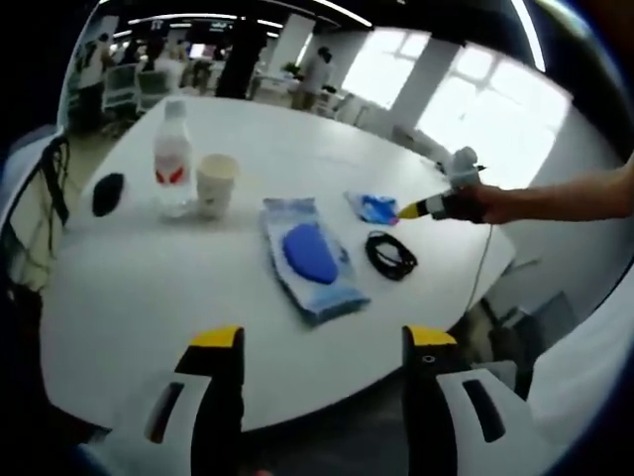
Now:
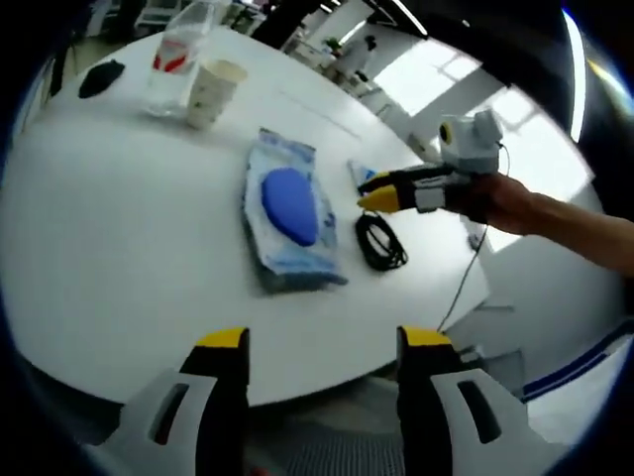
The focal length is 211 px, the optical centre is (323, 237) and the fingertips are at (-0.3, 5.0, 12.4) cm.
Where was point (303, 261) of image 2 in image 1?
[332, 296]
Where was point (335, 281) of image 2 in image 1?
[360, 302]
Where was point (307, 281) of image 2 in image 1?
[339, 309]
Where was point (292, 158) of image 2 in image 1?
[299, 215]
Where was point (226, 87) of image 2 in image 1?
[227, 184]
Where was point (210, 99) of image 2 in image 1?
[218, 194]
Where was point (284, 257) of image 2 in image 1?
[318, 298]
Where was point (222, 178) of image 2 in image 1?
[251, 253]
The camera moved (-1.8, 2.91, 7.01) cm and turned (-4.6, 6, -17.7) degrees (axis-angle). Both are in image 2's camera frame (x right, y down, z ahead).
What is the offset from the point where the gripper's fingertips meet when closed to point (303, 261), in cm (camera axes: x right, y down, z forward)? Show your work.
In image 1: (332, 296)
Lens distortion: too large to triangulate
Depth by eye: about 21.0 cm
Right of the camera = (x - centre x) * depth / focal length = (303 - 323) * 21.0 / 211 = -2.0 cm
Down from the camera = (y - centre y) * depth / focal length = (261 - 237) * 21.0 / 211 = 2.4 cm
Offset = (right, down, depth) - fingertips = (-2.0, 2.4, 21.0) - (-0.3, 5.0, 12.4) = (-1.7, -2.6, 8.6) cm
Between the fingers? no
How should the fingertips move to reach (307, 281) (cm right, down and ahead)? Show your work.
In image 1: (339, 309)
Lens distortion: too large to triangulate
Depth by eye: about 21.9 cm
Right of the camera = (x - centre x) * depth / focal length = (307 - 323) * 21.9 / 211 = -1.7 cm
Down from the camera = (y - centre y) * depth / focal length = (281 - 237) * 21.9 / 211 = 4.6 cm
Offset = (right, down, depth) - fingertips = (-1.7, 4.6, 21.9) - (-0.3, 5.0, 12.4) = (-1.4, -0.4, 9.5) cm
Between the fingers? no
